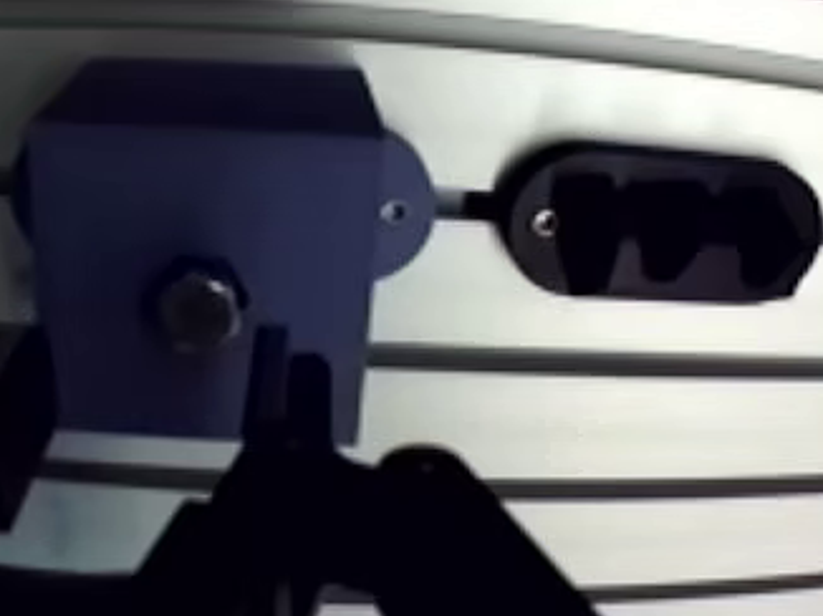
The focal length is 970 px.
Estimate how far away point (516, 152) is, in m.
0.271
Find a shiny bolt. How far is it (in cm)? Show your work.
Location: (200, 314)
Edges: (183, 276), (218, 346)
Size in the image = sqrt((218 - 183)**2 + (346 - 276)**2) = 78 px
Real size ~ 1.7 cm
Distance = focal length * real size / size in the image = 970 * 1.7 / 78 = 21.1 cm
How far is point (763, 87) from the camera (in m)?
0.264
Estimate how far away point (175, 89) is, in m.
0.227
